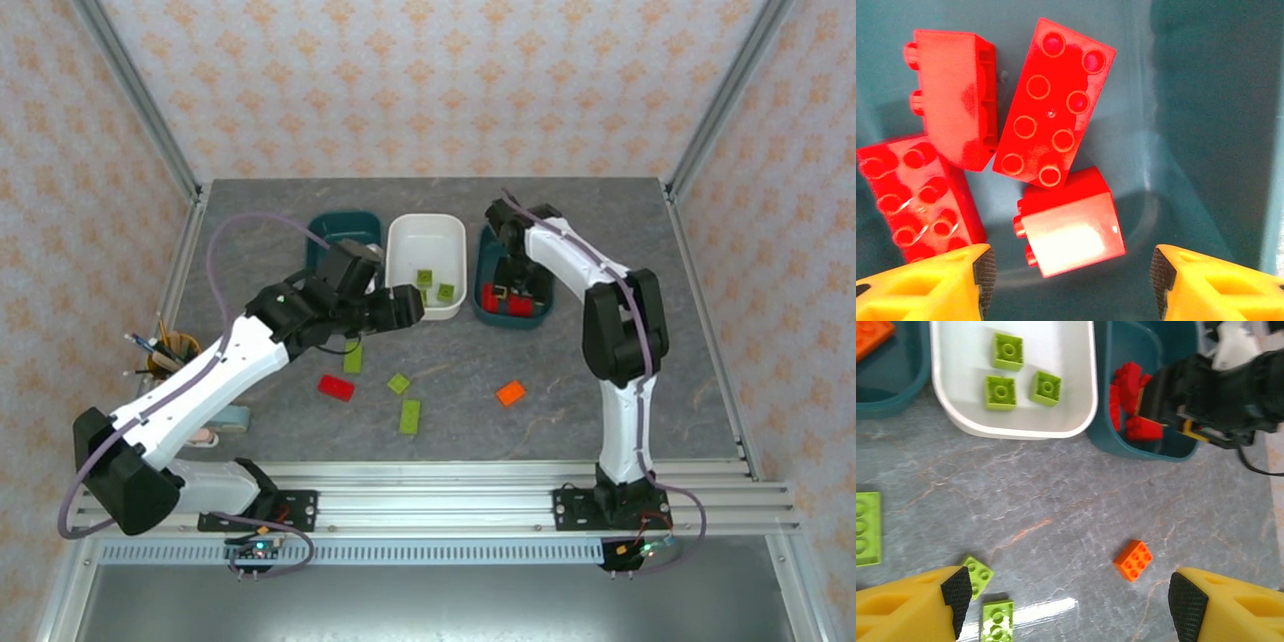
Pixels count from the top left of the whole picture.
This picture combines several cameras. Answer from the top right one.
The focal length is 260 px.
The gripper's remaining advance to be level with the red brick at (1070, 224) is seventeen millimetres.
